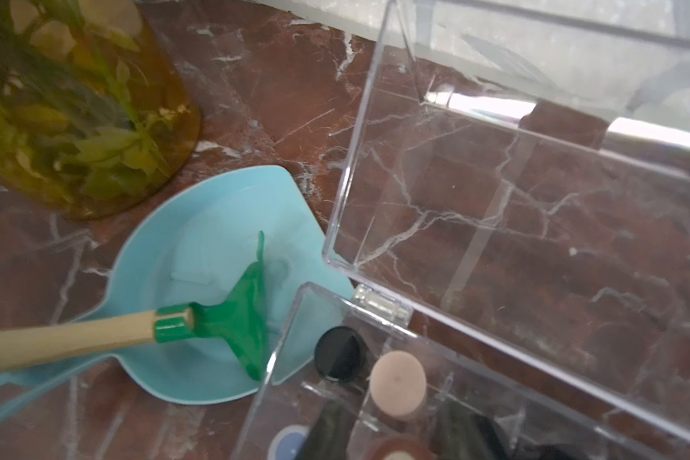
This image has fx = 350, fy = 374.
Which direction, left or right as seen in the image, should the lipsticks be nudged to get it closer to the amber vase? Answer: Left.
Which sits closer to the frame's left border: the lipsticks or the amber vase? Answer: The amber vase.
If the image is revealed gradually from the bottom up, which of the lipsticks or the amber vase appears first? Answer: The lipsticks.
